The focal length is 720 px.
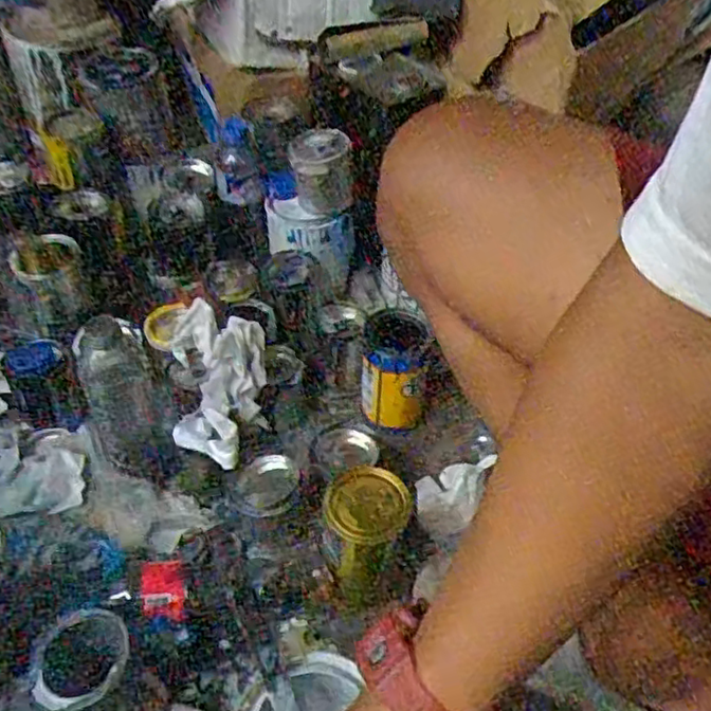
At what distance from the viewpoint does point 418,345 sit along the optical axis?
759 millimetres

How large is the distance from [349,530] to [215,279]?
1.327 ft

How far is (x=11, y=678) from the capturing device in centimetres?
61.1

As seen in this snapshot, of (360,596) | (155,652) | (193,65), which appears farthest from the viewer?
(193,65)

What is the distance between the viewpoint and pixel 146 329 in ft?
2.778

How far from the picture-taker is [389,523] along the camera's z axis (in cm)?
61.0

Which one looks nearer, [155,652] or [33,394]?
[155,652]

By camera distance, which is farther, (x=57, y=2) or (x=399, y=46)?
(x=57, y=2)

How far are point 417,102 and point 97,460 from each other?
0.579 metres

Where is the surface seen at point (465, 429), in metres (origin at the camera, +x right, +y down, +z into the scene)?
(0.124, 0.083, 0.819)

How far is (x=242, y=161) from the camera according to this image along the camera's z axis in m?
0.878

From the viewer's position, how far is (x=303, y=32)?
105.0 cm

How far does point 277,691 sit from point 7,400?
0.475m

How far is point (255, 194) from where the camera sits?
89.0 cm

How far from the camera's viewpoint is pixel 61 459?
754mm

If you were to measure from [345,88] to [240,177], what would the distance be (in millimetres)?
177

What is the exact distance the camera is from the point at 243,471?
71.3cm

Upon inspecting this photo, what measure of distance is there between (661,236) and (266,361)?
1.796 feet

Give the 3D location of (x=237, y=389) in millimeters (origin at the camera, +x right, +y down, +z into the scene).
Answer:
(-121, 35, 741)

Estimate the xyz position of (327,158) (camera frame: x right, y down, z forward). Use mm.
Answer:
(-32, -226, 827)

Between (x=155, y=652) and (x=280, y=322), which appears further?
(x=280, y=322)

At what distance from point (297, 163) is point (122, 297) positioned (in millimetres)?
254

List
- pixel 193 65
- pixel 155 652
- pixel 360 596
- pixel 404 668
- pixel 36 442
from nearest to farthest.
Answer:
pixel 404 668 → pixel 155 652 → pixel 360 596 → pixel 36 442 → pixel 193 65
